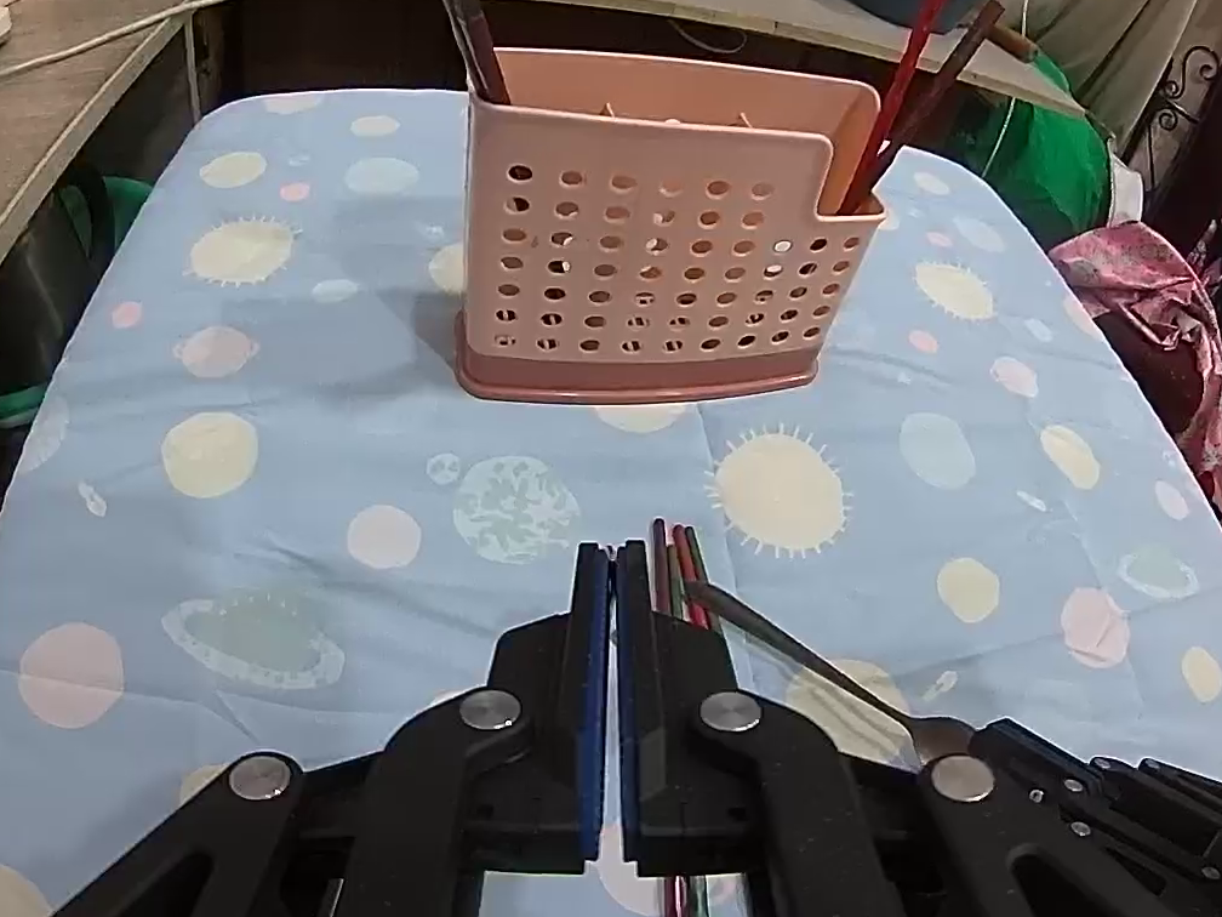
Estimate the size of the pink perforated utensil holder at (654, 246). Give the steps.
True size ~ 15.9 cm
Opposite edges: (664, 400), (682, 60)
Size in pixels = sqrt((682 - 664)**2 + (400 - 60)**2) = 340 px
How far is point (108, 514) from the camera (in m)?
0.259
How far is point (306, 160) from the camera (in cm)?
45.5
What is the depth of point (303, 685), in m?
0.234
